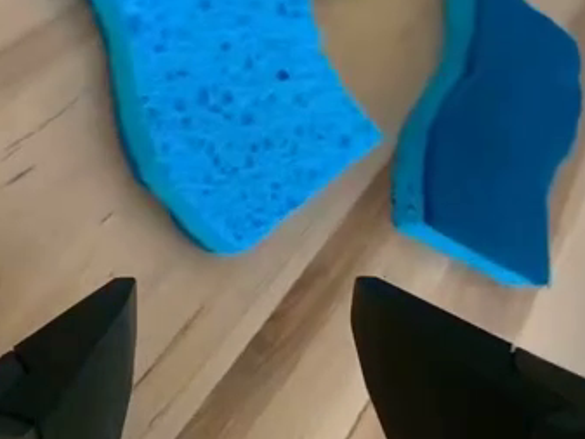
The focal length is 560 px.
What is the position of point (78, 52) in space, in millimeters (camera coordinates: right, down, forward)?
(-54, -42, 134)

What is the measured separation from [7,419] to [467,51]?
19.6 cm

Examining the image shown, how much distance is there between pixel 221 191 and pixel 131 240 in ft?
0.086

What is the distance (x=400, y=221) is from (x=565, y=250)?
9.8 centimetres

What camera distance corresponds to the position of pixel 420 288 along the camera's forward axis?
7.79 inches

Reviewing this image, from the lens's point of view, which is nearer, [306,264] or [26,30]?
[26,30]

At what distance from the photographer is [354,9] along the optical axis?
194mm

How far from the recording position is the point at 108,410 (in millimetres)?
81

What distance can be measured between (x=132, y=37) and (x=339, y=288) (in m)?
0.096

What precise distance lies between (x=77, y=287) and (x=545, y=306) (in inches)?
7.30

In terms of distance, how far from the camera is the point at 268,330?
0.160m

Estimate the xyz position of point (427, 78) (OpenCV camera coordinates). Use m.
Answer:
(0.048, -0.051, 0.213)

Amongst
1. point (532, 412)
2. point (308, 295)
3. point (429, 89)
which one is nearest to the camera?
point (532, 412)

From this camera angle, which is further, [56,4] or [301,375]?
[301,375]

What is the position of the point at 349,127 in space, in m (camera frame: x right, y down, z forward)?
(0.015, -0.026, 0.164)

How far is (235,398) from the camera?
151mm

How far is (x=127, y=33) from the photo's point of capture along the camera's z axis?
0.411 ft

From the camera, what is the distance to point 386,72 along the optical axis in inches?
7.85

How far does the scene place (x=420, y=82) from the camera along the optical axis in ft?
0.690

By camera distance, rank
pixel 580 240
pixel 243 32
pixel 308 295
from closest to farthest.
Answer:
pixel 243 32, pixel 308 295, pixel 580 240

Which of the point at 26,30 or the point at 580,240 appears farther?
the point at 580,240

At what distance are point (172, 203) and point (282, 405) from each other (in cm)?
6.7

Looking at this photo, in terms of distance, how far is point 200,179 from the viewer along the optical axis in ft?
0.435
